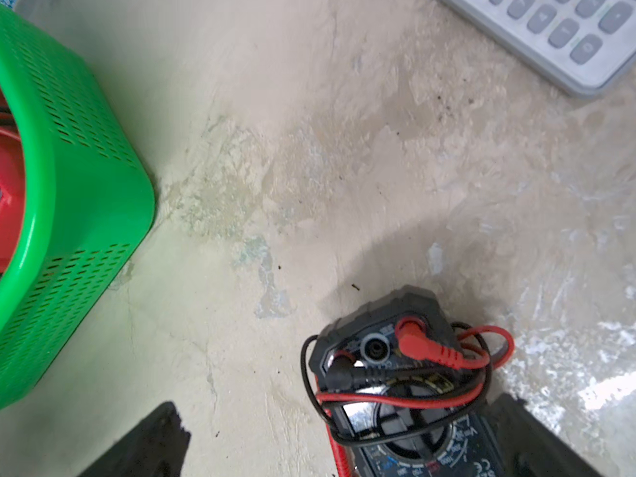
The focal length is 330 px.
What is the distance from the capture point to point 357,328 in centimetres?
14.5

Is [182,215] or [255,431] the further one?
[182,215]

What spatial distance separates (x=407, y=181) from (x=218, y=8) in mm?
195

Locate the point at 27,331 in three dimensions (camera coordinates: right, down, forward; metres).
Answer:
(-0.227, 0.068, 0.270)

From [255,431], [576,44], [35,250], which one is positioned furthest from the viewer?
[255,431]

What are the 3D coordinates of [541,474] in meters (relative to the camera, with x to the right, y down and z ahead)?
(0.053, 0.052, 0.074)

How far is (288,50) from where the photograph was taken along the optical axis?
222 mm

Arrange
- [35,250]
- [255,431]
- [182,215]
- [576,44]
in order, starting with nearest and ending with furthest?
[576,44], [35,250], [255,431], [182,215]

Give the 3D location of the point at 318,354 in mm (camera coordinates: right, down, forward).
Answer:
(0, 50, 152)

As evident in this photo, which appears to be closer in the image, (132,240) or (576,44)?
(576,44)

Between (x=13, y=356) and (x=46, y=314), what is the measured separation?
0.182 feet

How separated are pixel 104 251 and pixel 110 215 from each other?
0.032m

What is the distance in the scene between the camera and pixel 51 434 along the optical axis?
0.363 metres

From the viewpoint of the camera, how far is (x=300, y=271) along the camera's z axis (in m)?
0.217

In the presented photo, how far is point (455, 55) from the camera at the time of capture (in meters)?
0.171

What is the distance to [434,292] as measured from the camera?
17.7cm

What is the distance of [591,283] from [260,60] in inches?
9.20

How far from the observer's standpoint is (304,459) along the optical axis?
0.216m

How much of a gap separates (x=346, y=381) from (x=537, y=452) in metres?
0.081

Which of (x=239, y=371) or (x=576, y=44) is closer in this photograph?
(x=576, y=44)

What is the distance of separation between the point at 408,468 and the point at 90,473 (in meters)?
0.126

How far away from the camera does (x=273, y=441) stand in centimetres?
22.8

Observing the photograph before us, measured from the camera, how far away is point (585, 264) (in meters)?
0.144
